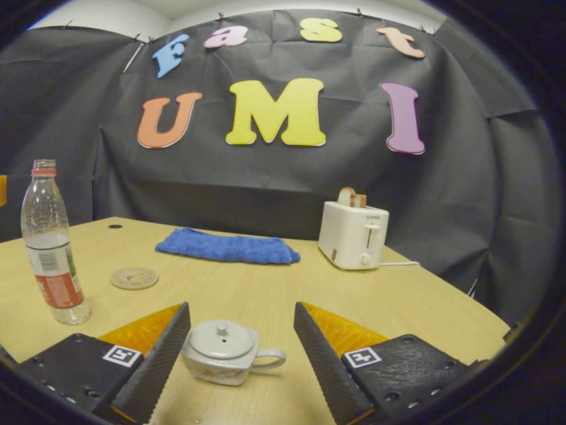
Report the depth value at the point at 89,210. 73.1cm
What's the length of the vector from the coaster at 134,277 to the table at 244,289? 20.2cm
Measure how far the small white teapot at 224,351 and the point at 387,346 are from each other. 10.9cm
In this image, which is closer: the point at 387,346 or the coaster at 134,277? the point at 387,346
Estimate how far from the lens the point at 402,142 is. 58.1cm
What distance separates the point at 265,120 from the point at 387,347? 76.2cm
